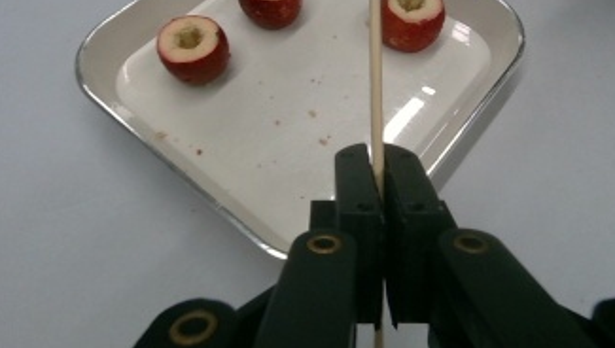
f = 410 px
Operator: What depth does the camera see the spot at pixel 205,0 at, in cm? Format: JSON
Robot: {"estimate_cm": 20.5}
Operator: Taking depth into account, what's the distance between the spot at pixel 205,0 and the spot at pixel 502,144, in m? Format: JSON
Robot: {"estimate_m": 0.157}
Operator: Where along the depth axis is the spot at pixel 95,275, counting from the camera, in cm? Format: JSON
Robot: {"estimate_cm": 15.2}
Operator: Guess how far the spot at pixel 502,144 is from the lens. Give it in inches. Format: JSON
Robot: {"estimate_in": 6.5}
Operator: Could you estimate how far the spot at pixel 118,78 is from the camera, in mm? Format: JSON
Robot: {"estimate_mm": 186}
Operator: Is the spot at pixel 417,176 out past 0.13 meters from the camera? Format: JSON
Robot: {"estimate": false}
